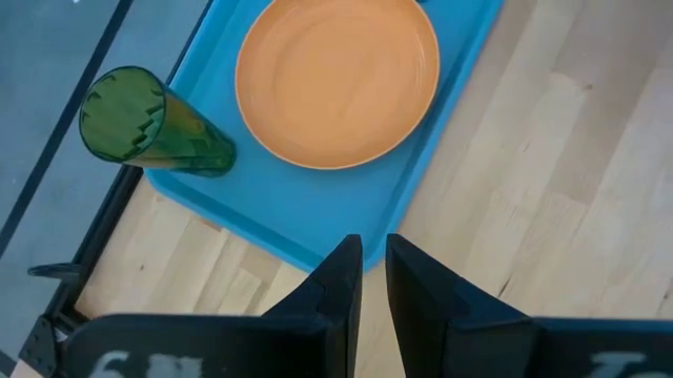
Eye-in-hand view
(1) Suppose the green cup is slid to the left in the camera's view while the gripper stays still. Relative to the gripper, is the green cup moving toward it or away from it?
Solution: away from it
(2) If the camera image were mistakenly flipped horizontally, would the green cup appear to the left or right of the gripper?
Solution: right
